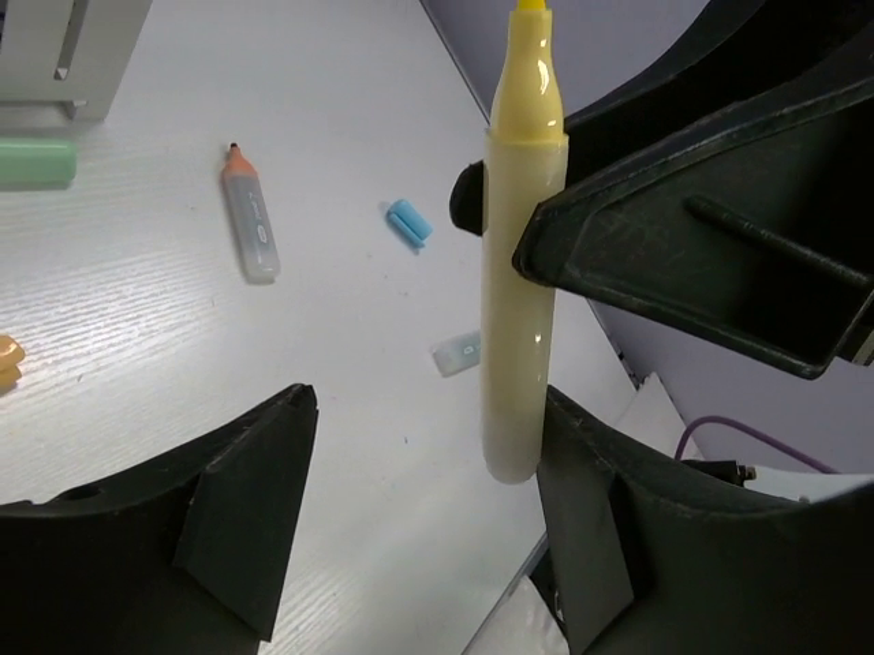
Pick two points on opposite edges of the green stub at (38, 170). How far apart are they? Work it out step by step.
Real size ≈ 2.8 cm
Endpoints: (38, 138), (38, 190)
Size in pixels = 190 − 138 = 52 px
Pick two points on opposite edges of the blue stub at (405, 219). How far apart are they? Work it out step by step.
Real size ≈ 4.4 cm
Endpoints: (390, 204), (426, 240)
Size in pixels = √((426 − 390)² + (240 − 204)²) = 51 px
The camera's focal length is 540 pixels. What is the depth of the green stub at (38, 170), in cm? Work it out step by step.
Distance from the camera = focal length × real size / size in pixels = 540 × 2.8 / 52 = 29.1 cm
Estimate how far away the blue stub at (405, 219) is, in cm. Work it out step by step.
Distance from the camera = focal length × real size / size in pixels = 540 × 4.4 / 51 = 46.6 cm
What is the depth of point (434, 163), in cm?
55.7
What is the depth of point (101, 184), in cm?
31.1
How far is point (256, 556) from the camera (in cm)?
10.5
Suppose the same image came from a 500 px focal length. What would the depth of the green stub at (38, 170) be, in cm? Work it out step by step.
Distance from the camera = focal length × real size / size in pixels = 500 × 2.8 / 52 = 26.9 cm
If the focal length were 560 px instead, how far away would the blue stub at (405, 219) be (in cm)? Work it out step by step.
Distance from the camera = focal length × real size / size in pixels = 560 × 4.4 / 51 = 48.3 cm
